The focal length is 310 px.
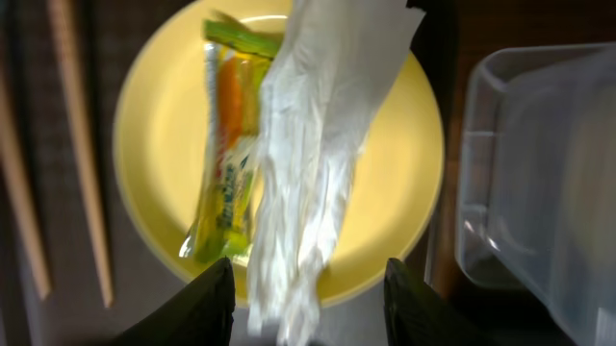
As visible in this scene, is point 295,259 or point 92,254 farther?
point 92,254

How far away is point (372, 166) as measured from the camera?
18.5 cm

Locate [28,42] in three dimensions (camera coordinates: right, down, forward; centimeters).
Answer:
(-17.2, -8.0, 19.3)

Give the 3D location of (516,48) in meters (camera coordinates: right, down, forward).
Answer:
(0.116, -0.068, 0.169)

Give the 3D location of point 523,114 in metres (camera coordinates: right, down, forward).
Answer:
(0.125, -0.033, 0.177)

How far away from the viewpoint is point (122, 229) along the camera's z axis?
0.212m

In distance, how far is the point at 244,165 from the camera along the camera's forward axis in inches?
7.12

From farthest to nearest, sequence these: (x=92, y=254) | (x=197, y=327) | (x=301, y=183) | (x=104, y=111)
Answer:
(x=92, y=254) > (x=104, y=111) > (x=301, y=183) > (x=197, y=327)

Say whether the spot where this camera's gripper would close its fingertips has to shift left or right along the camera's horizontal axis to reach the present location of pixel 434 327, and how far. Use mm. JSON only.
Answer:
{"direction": "right", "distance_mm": 26}

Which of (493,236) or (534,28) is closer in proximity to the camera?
(534,28)

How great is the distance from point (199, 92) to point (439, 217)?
16.4cm

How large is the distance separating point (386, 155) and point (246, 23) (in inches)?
4.23

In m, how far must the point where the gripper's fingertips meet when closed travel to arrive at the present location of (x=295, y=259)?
0.087

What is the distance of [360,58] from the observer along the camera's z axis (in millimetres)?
147

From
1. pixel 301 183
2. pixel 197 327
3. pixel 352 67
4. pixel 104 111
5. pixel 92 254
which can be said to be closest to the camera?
pixel 197 327

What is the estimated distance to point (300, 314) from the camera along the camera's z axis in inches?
7.08

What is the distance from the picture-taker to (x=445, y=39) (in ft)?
0.570

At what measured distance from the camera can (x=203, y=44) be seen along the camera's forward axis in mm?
177

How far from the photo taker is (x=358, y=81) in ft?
0.493

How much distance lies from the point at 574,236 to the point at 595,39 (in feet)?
0.370

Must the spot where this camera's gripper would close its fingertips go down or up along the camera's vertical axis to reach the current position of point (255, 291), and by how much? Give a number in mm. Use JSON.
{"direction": "down", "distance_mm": 36}

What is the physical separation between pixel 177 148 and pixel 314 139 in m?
0.089

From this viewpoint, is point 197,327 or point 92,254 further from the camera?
point 92,254

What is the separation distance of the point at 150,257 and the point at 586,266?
28.0cm

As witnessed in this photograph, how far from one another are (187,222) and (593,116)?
25.0 cm

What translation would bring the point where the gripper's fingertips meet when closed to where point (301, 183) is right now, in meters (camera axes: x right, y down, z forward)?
(-0.002, -0.029, 0.077)

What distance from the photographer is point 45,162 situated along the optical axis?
0.207m
